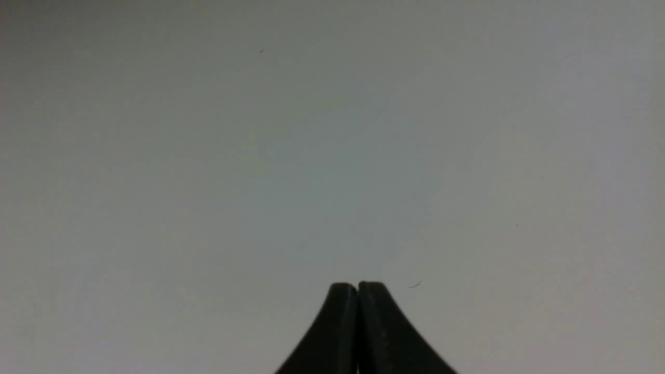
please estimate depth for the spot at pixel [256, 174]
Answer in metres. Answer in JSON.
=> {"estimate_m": 0.349}
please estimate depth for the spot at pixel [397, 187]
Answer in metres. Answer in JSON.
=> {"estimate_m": 0.339}
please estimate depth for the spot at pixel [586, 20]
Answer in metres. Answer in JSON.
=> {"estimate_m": 0.353}
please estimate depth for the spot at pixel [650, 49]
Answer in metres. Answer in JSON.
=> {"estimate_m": 0.345}
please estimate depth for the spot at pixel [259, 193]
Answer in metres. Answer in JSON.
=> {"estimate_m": 0.346}
